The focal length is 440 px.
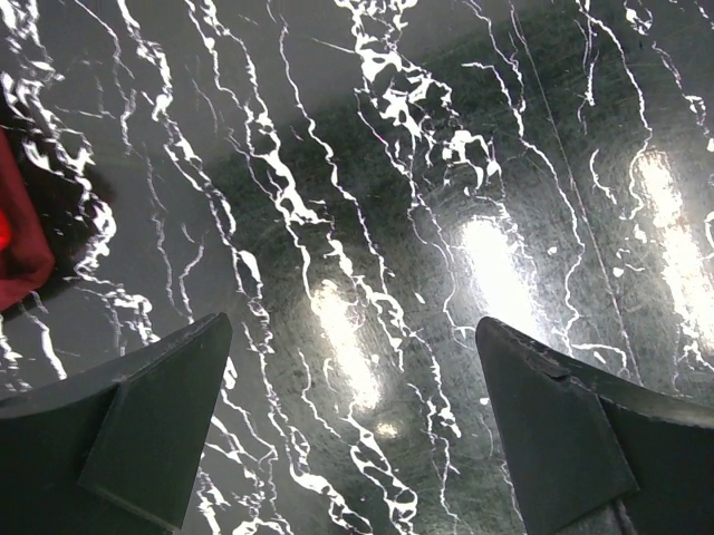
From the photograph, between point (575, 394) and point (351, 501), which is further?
point (351, 501)

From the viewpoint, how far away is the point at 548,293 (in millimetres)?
320

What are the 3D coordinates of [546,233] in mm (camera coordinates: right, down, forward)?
(136, -28, 314)

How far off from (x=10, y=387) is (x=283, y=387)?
249 mm

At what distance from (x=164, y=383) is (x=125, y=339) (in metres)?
0.30

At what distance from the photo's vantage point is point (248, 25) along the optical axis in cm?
31.5

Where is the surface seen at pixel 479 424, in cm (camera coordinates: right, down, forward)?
(9.5, 12.0, 34.0)

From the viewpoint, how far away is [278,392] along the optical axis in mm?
354

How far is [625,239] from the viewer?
30.8 cm

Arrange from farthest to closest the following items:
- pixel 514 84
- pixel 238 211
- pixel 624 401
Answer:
pixel 238 211, pixel 514 84, pixel 624 401

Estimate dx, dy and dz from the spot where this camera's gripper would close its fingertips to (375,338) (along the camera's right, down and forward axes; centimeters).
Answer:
(1.5, 3.3, 19.0)

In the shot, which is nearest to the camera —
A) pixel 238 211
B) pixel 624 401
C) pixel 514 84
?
pixel 624 401

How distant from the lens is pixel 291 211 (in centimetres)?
33.2

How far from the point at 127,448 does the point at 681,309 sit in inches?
14.13

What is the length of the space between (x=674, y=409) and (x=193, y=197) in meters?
0.33

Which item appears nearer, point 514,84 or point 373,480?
point 514,84

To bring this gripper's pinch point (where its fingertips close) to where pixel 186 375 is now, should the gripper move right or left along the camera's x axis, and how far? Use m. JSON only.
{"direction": "left", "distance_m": 0.043}

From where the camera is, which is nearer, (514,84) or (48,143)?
(514,84)

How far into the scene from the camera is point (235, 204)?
0.34 meters

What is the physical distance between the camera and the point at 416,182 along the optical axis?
0.32 m

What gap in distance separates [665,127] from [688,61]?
0.142ft

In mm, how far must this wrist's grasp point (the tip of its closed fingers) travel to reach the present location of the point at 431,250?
187

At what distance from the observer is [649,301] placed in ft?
1.03

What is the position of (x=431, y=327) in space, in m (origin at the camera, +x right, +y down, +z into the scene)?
(0.055, 0.042, 0.333)

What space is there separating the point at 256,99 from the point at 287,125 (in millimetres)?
30

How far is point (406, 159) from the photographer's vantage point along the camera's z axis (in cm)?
31.7

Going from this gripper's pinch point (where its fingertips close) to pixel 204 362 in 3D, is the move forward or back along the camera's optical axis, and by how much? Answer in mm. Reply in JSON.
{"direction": "back", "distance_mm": 24}
